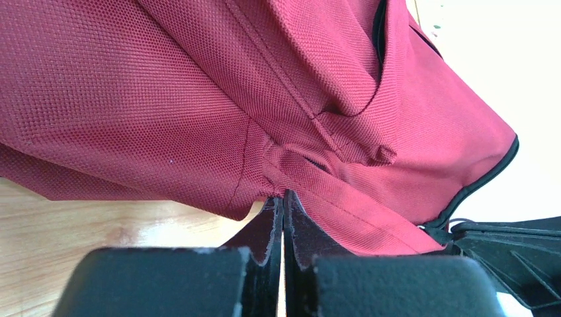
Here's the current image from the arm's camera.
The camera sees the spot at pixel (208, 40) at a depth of 117 millimeters.
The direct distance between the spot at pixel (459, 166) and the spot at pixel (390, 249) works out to 97 millimeters.
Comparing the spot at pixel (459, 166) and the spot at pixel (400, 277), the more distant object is the spot at pixel (459, 166).
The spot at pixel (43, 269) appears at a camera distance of 122 millimeters.
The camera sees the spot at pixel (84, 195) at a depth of 124 millimeters.
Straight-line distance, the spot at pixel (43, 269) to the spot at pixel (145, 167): 63 millimeters.
